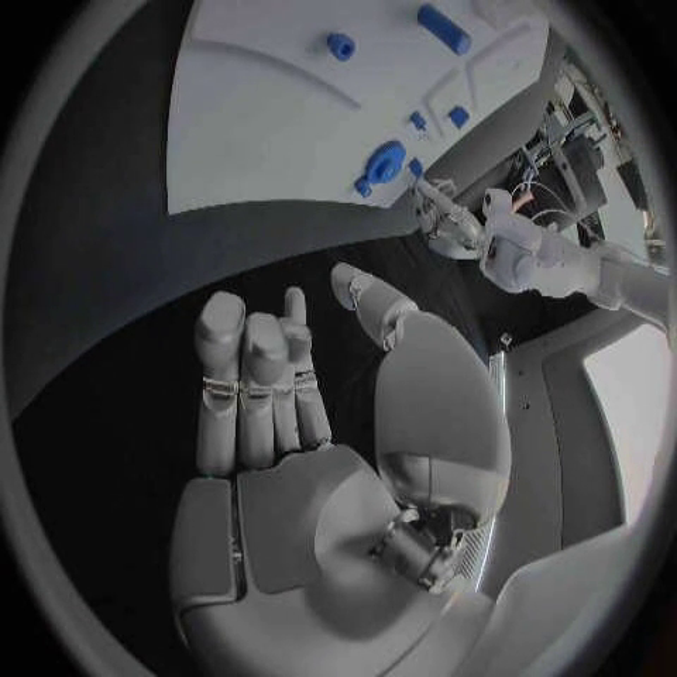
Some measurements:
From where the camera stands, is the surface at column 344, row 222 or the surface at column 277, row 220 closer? surface at column 277, row 220
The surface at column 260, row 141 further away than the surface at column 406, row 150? No
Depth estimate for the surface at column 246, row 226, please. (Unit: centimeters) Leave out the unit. 20.1
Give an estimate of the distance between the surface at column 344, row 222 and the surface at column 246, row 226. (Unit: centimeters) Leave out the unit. 21.3
